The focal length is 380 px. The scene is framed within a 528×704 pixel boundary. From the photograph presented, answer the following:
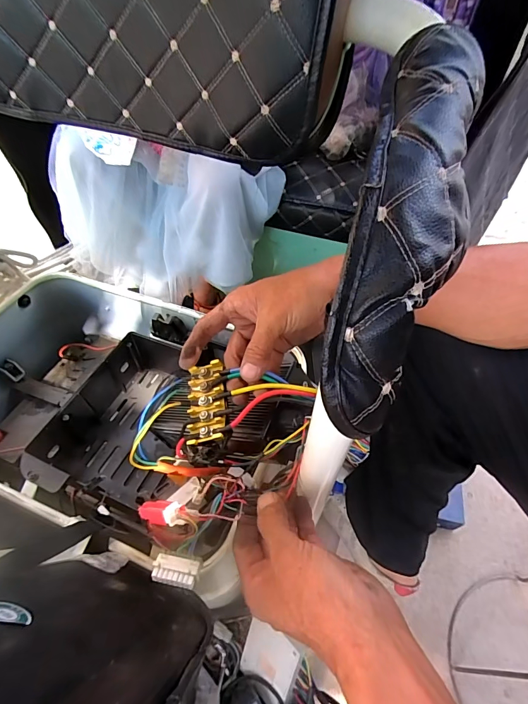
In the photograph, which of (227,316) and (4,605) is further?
(227,316)

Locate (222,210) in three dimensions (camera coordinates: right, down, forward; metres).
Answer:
(-0.066, -0.223, 0.595)

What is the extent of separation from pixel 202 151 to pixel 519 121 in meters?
0.352

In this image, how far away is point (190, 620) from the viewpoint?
307mm

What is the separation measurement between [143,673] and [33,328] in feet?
1.879

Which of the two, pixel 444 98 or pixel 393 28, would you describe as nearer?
pixel 444 98

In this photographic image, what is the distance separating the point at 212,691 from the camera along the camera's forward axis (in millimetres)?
481

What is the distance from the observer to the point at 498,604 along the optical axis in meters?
0.777

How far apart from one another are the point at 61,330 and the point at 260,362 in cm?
48.5

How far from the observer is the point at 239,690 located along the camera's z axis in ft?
1.590

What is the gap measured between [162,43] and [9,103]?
190 millimetres

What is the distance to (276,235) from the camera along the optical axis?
29.05 inches

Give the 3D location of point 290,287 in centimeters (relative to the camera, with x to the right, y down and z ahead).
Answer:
(2.4, -5.9, 34.3)

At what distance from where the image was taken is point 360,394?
204 mm

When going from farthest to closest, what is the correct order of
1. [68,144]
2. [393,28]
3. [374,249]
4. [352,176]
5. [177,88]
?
[352,176]
[68,144]
[177,88]
[393,28]
[374,249]

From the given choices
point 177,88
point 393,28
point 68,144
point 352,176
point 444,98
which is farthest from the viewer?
point 352,176

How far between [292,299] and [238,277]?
1.216 feet

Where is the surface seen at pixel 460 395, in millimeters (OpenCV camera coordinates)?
(216, 47, 412)

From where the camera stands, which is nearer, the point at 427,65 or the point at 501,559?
the point at 427,65

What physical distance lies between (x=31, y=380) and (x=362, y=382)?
60.3cm

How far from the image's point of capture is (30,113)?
390 mm

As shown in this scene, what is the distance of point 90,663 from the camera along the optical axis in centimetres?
20.2

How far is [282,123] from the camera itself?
0.300m
